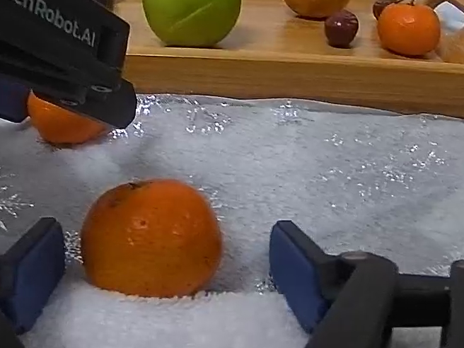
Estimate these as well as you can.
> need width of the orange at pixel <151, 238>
about 36 millimeters
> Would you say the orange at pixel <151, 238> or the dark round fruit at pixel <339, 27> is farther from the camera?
the dark round fruit
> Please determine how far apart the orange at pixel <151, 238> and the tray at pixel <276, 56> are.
about 143 millimeters
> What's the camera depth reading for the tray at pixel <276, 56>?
about 242 millimeters
